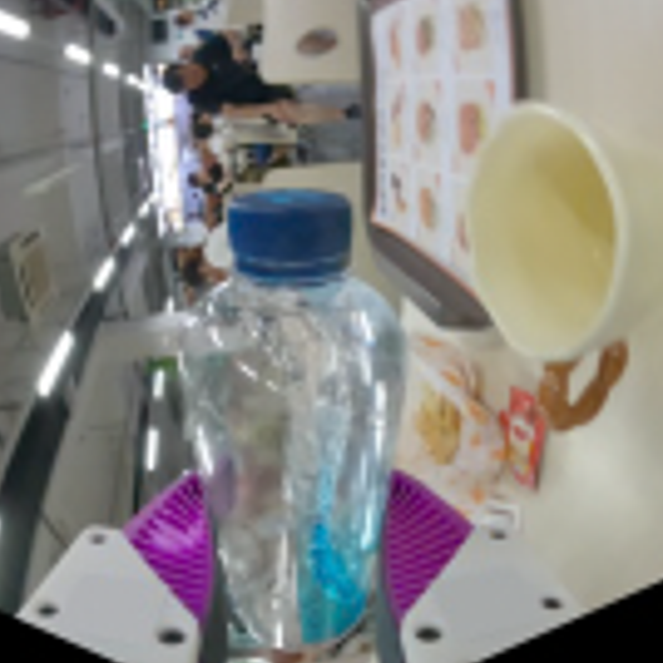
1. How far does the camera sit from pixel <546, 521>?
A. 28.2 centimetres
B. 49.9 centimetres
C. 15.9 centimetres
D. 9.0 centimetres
A
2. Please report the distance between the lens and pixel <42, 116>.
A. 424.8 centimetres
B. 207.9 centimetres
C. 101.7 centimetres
A
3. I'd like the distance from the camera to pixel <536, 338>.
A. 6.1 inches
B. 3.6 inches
A
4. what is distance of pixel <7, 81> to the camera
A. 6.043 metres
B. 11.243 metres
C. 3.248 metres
C
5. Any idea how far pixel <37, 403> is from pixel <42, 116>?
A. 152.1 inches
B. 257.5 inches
A
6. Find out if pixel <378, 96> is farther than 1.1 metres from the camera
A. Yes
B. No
B
